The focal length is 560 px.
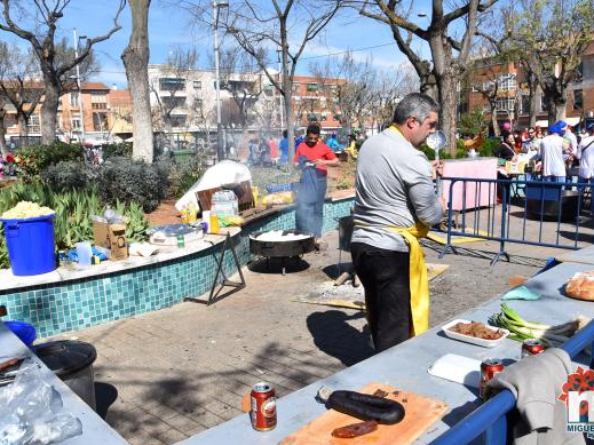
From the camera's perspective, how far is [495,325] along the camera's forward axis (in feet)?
10.2

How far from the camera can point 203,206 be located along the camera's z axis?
8.70m

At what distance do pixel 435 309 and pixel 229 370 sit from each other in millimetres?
2594

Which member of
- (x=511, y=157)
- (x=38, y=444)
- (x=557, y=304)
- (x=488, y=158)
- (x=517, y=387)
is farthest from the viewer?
(x=511, y=157)

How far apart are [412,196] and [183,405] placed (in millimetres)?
2378

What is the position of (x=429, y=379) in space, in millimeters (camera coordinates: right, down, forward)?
(592, 700, 2498)

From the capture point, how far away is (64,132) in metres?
75.4

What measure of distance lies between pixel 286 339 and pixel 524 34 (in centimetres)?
2846

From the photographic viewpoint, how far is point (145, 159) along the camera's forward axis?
11538mm

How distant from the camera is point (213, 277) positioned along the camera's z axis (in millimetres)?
7469

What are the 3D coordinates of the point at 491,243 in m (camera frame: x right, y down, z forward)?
(3.44, 0.36, 9.88)

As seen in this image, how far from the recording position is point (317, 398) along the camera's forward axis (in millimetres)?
2334

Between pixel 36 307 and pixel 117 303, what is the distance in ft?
2.77

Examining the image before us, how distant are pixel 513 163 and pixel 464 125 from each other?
52097 mm

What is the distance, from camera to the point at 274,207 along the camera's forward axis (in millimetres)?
10051

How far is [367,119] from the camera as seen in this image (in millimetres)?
73719

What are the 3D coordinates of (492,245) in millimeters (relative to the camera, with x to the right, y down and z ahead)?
(3389, 396, 9675)

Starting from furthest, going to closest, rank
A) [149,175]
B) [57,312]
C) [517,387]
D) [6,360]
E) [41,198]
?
[149,175] > [41,198] > [57,312] > [6,360] > [517,387]

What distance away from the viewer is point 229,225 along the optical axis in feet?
27.0

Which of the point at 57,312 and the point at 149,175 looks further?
the point at 149,175

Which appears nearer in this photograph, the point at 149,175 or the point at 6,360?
the point at 6,360

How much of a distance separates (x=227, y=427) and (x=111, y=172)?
8.82m

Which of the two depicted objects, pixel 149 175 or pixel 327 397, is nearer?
pixel 327 397
